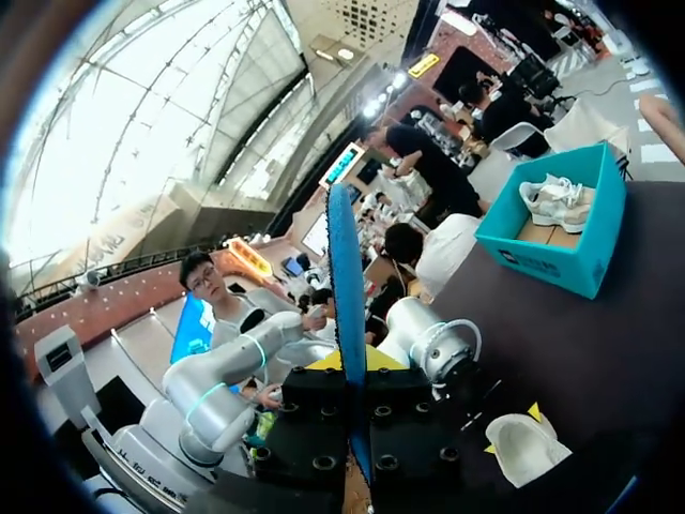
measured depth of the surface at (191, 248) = 442.6 centimetres.
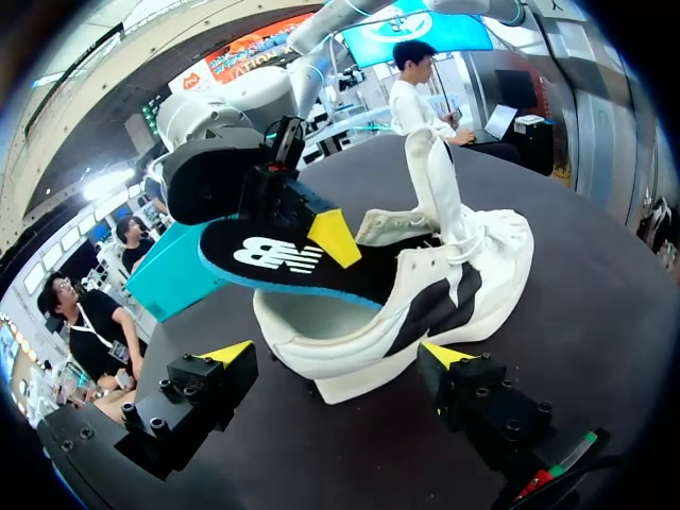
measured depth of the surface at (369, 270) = 15.9 centimetres.
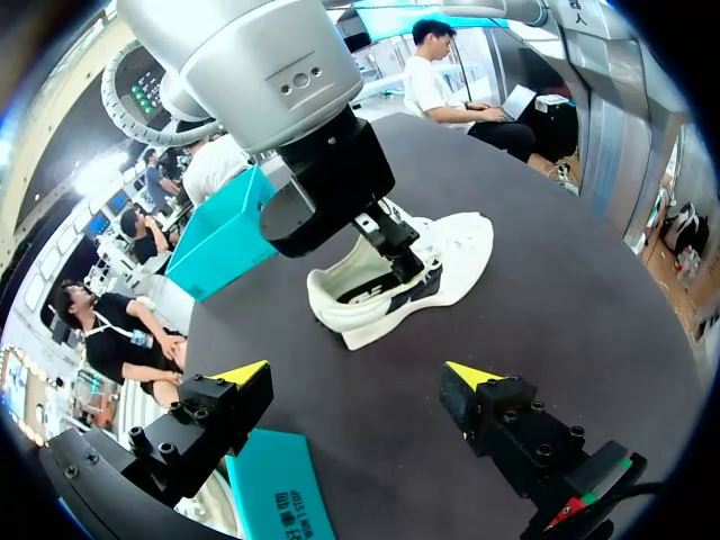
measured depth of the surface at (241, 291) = 52.2 centimetres.
